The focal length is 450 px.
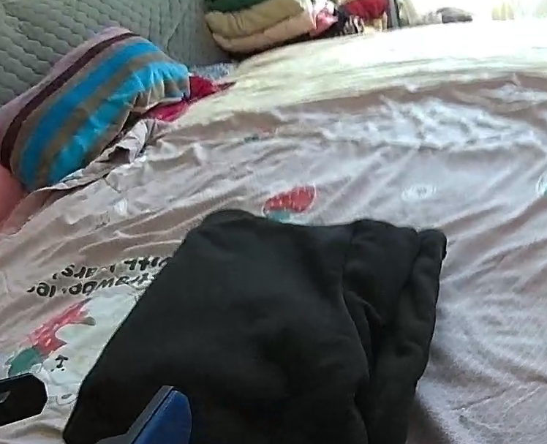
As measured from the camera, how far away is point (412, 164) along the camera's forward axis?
49.1 cm

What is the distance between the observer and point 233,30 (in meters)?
1.926

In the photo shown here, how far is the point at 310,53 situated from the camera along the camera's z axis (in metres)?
1.503

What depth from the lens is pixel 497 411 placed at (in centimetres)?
19.7

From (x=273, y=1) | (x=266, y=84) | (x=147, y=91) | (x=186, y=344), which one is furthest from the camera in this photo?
(x=273, y=1)

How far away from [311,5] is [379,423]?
1976 mm

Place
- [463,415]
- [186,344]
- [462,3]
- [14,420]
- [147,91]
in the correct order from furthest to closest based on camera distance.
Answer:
[462,3] → [147,91] → [186,344] → [463,415] → [14,420]

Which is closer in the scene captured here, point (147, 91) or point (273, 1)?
point (147, 91)

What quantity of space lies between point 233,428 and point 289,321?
6.7 cm

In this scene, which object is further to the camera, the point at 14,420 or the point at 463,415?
the point at 463,415

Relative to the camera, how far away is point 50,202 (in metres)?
0.807

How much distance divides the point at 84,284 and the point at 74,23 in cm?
117.4

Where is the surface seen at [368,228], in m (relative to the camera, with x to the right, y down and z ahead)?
(0.065, 0.004, 0.305)

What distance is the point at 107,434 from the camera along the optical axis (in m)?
0.212

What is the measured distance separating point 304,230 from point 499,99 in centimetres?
43.3

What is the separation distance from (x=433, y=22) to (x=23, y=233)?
2.211 metres

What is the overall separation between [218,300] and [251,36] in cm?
186.1

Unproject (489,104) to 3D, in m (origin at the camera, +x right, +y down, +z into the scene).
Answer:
(0.306, -0.180, 0.586)

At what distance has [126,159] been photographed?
0.852 m

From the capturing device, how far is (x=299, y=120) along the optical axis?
0.728 metres

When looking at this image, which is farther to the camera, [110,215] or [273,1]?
[273,1]

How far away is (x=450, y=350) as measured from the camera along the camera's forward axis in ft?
0.818

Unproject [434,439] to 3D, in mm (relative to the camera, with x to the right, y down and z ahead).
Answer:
(76, 108, 193)
